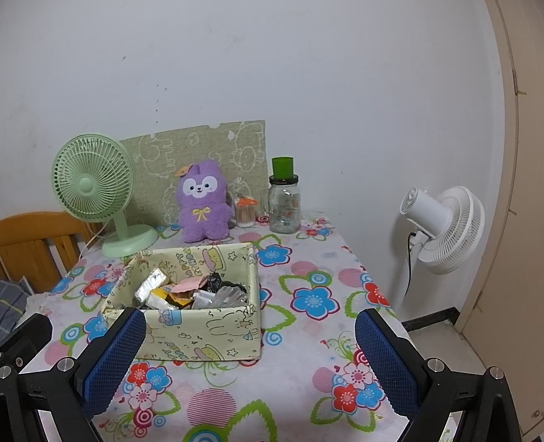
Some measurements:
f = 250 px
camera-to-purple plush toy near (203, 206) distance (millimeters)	608
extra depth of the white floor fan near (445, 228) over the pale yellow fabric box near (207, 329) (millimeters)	369
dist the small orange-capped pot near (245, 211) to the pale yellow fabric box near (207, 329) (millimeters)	436
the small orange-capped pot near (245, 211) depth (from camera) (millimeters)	669
